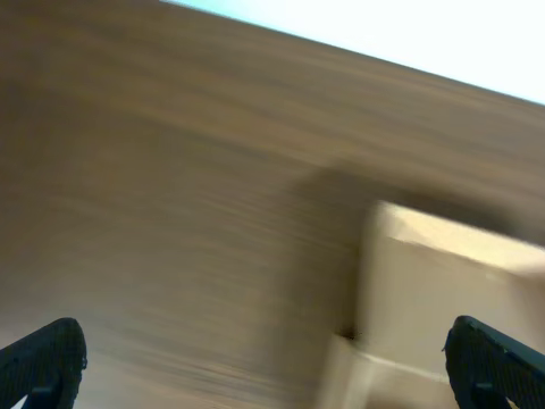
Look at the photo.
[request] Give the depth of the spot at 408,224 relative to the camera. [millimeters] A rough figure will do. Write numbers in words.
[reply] Four hundred twelve millimetres
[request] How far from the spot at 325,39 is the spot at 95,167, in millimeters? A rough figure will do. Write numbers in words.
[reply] Three hundred eleven millimetres
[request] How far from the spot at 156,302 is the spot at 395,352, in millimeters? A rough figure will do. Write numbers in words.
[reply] Two hundred sixty-four millimetres
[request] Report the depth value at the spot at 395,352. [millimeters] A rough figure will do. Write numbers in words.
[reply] Three hundred ninety-three millimetres
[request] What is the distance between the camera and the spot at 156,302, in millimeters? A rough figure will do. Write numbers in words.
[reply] Four hundred millimetres
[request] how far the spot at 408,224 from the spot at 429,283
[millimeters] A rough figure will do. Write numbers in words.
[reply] Seventy millimetres
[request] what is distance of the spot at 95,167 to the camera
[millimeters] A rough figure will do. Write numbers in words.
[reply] Four hundred twenty-one millimetres
